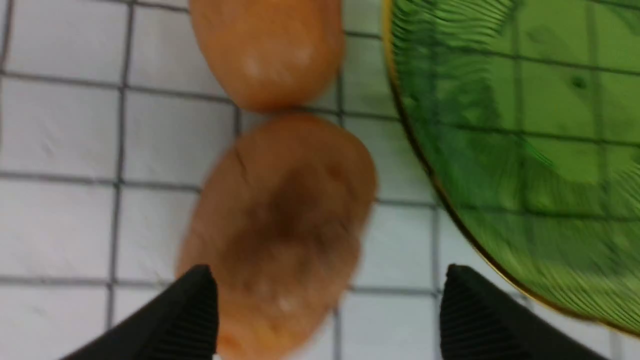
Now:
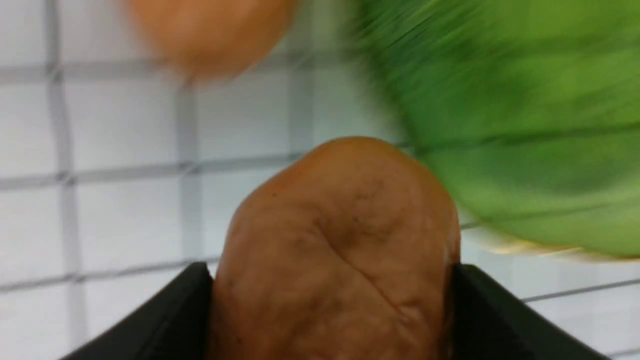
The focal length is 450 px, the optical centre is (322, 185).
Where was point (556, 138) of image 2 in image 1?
[558, 225]
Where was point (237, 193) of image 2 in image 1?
hidden
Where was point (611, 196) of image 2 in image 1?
[608, 285]
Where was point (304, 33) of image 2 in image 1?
[344, 100]
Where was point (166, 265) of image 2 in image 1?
hidden
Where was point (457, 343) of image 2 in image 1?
on the gripper
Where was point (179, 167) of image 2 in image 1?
hidden
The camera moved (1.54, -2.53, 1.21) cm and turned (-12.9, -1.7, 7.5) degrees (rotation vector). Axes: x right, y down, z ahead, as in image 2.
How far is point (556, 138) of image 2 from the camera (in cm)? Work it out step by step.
Match in image 1: (558, 225)
Lens distortion: small
Without the rotation = (558, 225) rotated by (12.9, 1.7, -7.5) degrees = (575, 90)
Disparity in y = 90 - 138 = -48 px
Pixels from centre = 90 - 185 = -95 px
Depth = (focal length · move down - pixels from centre · move ahead) / disparity = (450 · (-2.53) - (-95) · 1.21) / (-48) = (-1138.5 - (-114.95)) / (-48) = -1023.55 / (-48) = 21.3 cm
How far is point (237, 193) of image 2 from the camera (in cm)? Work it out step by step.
Match in image 1: hidden, so can't triangulate
Estimated depth ≈ 19.1 cm
